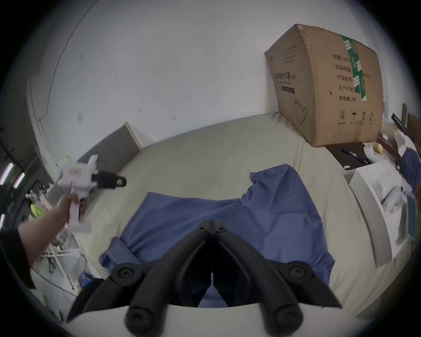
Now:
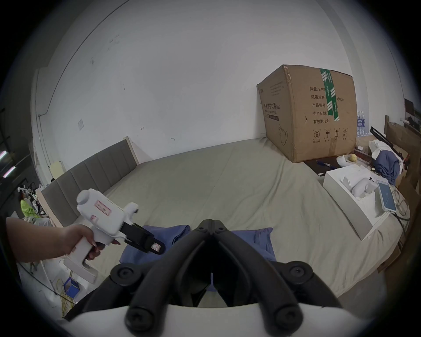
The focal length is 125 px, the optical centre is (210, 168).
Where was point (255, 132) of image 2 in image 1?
[266, 106]
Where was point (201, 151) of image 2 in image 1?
[205, 130]
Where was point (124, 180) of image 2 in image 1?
[126, 168]
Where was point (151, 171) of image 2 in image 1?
[152, 156]
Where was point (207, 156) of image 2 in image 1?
[211, 136]
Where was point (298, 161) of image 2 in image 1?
[319, 146]
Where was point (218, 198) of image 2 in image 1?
[219, 195]
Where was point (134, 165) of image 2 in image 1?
[137, 150]
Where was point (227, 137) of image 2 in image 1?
[234, 112]
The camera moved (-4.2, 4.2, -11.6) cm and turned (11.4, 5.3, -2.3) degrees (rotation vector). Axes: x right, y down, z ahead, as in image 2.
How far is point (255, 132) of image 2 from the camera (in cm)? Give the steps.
In image 1: (266, 106)
Lens distortion: too large to triangulate
Depth by eye ≈ 110.7 cm
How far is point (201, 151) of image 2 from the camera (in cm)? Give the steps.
In image 1: (205, 130)
Lens distortion: small
Corrected for the turn = (205, 130) rotated by (-11.4, -5.3, 2.3) degrees = (195, 155)
Parallax in x = 195 - 201 = -6 px, too small to triangulate
Depth by eye ≈ 110.3 cm
